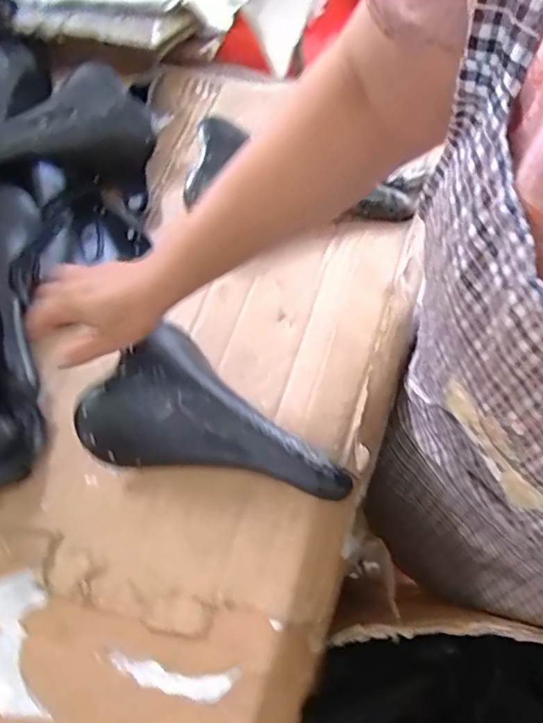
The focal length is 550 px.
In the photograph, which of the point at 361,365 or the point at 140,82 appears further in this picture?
the point at 140,82

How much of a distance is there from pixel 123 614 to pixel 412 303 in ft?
1.438

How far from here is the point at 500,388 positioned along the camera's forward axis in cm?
24.2

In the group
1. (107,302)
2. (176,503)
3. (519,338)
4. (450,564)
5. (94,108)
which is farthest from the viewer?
(94,108)

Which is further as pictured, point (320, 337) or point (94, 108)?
point (94, 108)

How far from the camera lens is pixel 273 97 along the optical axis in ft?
2.656

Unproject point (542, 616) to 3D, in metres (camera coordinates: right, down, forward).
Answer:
(0.279, 0.263, 0.511)

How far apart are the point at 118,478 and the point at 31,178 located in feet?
1.298

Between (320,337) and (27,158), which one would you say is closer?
(320,337)

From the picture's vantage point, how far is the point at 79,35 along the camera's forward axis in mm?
828

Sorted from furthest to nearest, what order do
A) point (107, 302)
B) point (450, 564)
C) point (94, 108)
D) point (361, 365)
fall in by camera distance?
point (94, 108)
point (450, 564)
point (361, 365)
point (107, 302)

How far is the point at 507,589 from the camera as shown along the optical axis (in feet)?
1.824

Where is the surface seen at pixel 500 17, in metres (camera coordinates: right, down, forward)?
(0.080, -0.116, 0.200)

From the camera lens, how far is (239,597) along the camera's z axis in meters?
0.469

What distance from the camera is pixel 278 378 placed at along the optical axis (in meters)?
0.579

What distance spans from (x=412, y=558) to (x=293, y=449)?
1.113ft

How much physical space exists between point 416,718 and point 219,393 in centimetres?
68.1

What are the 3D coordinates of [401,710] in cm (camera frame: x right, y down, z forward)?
(21.5, 57.6, 81.8)

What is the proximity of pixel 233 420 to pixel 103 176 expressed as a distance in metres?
0.397

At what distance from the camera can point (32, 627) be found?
0.476 metres

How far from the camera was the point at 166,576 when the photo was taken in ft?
1.589

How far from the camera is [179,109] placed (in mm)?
831

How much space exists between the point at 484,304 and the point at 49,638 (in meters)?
0.457
